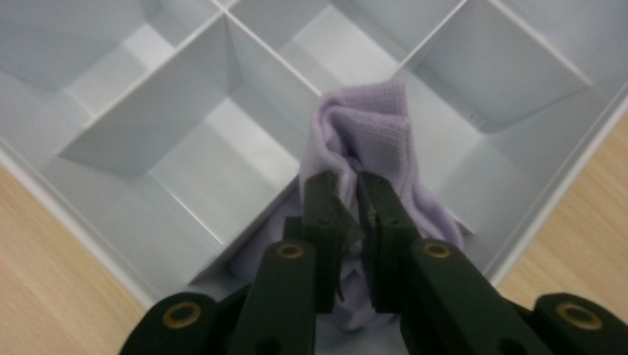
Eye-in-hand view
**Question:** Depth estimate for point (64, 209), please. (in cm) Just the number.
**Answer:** 8.0

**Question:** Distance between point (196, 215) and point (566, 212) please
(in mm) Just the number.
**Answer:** 197

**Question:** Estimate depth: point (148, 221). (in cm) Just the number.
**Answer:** 11.9

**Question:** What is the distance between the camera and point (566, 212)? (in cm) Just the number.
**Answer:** 17.5

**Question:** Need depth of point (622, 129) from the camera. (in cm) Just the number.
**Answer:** 18.7

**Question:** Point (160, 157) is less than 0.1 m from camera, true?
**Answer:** no

